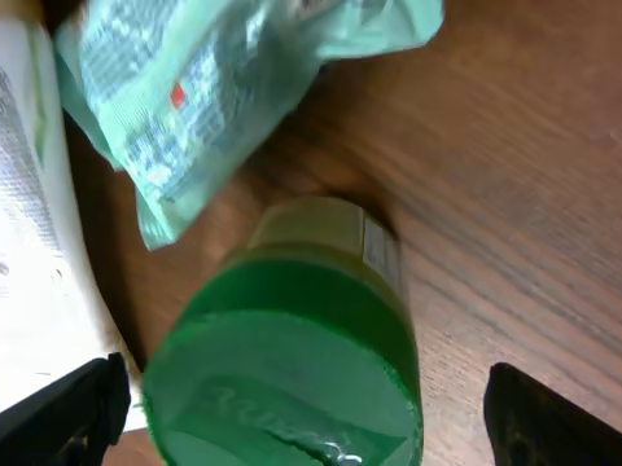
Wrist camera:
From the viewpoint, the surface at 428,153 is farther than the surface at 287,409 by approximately 62 mm.
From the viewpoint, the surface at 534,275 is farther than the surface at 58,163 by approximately 24 mm.
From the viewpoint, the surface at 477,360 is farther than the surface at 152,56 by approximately 60 mm.
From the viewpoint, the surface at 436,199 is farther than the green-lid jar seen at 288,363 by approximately 71 mm.
